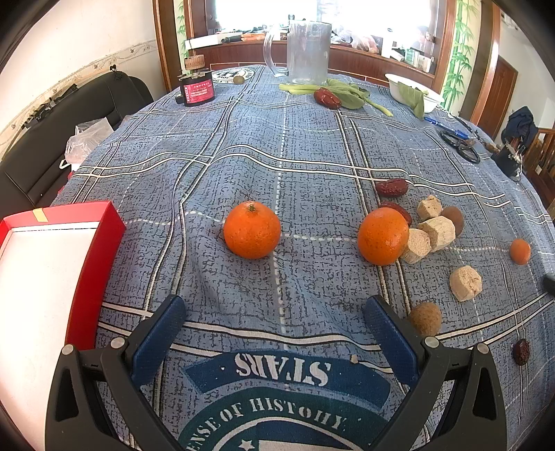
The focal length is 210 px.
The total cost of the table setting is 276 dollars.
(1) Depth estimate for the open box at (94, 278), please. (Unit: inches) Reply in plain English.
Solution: Approximately 3.9 inches.
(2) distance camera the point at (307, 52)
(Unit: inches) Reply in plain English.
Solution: It's 10.8 inches away.
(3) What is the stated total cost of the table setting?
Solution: 276 dollars.
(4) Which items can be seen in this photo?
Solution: Orange fruits, small brown and pale items, a red-rimmed white container, a clear pitcher, a dark jar, green leaves, scissors and a blue tablecloth are in view.
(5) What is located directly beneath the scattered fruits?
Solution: A blue patterned tablecloth.
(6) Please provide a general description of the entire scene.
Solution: The photo shows a table covered with a blue, denim-patterned cloth, on which orange fruits and various small brown, reddish and pale items are scattered. A red-rimmed white container stands at the left, and two dark gripper fingers extend into view from the lower edge. A clear pitcher, a jar and some green leaves are visible toward the far end of the table, with a window beyond.
